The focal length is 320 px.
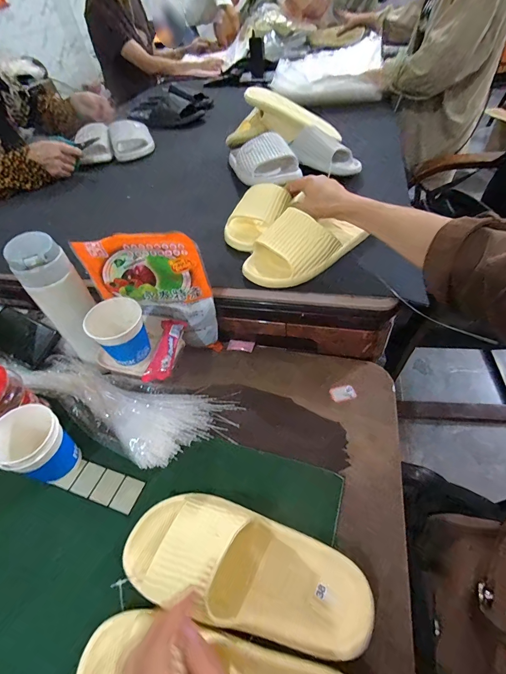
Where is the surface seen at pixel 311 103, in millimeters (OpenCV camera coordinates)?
(207, -814, 1129)

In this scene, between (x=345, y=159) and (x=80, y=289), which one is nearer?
(x=80, y=289)

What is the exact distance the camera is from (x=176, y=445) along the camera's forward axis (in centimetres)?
42.2

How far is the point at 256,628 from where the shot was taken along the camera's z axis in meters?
0.290

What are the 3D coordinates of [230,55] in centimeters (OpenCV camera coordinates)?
(-11.5, -145.0, 167.6)

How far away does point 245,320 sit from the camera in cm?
52.5

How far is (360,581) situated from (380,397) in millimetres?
242

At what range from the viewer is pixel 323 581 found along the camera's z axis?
0.312 metres

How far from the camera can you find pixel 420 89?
3.430 ft

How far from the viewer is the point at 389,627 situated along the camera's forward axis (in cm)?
30.1

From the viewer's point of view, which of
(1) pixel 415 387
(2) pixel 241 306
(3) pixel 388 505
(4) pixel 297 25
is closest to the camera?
(3) pixel 388 505

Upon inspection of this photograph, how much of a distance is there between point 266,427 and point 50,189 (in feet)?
2.752

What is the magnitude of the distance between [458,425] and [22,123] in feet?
5.870

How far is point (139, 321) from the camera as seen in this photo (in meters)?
0.427

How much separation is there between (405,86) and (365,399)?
110.3 cm

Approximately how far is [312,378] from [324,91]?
1071 mm

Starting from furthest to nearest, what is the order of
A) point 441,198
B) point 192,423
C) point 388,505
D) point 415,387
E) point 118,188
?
1. point 415,387
2. point 441,198
3. point 118,188
4. point 192,423
5. point 388,505

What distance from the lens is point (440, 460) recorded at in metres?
1.088

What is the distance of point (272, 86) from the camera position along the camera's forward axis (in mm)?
1079

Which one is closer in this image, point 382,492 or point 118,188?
point 382,492

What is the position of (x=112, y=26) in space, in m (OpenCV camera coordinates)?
(-0.657, -1.452, 1.530)

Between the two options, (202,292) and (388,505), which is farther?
(202,292)

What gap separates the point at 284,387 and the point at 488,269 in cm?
29.5
